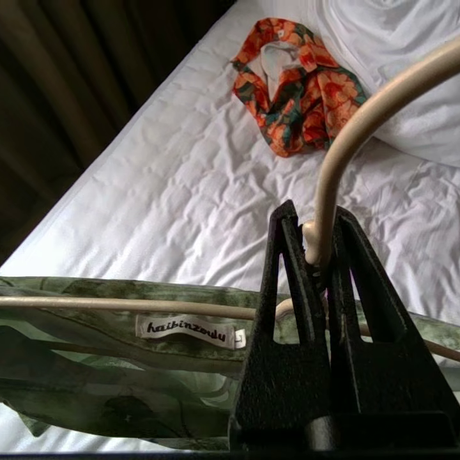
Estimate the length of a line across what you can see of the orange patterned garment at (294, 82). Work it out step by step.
Physical span ≈ 21.9 cm
Edges: (256, 119), (327, 51)
Apparent span = sqrt((327 - 256)^2 + (119 - 51)^2) = 98 px
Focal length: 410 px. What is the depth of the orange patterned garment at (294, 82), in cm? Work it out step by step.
Depth = focal length * physical span / apparent span = 410 * 21.9 / 98 = 91.6 cm
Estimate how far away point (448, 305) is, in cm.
73.3
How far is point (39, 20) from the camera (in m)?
1.302
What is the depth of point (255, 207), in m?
0.871
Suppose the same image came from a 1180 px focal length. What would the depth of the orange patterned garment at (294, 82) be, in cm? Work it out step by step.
Depth = focal length * physical span / apparent span = 1180 * 21.9 / 98 = 263.7 cm
